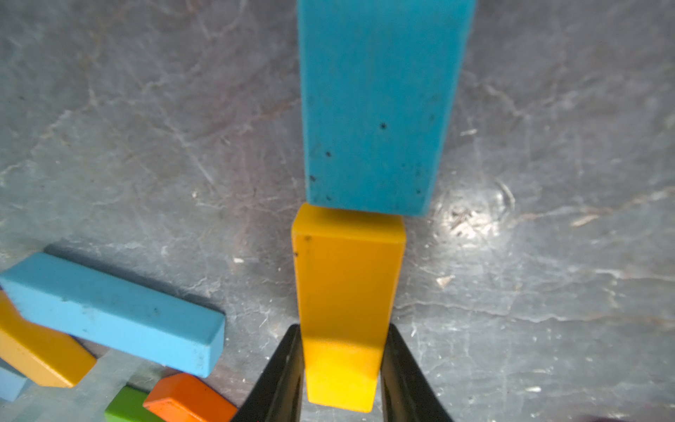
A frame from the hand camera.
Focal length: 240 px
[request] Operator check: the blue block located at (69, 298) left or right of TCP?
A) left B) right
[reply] A
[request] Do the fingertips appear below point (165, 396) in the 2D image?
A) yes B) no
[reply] B
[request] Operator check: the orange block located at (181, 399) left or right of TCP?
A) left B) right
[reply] A
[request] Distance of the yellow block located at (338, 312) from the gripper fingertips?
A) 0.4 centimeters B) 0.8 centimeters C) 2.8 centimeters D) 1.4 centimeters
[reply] C
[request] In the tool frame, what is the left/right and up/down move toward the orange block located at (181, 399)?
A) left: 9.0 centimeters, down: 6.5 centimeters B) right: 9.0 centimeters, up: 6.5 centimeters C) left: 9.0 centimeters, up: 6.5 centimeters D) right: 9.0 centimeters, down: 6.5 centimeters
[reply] A
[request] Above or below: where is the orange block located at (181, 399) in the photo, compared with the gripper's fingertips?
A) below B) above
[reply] A
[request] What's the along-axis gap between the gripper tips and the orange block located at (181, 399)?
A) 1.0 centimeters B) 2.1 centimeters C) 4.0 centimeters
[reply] A
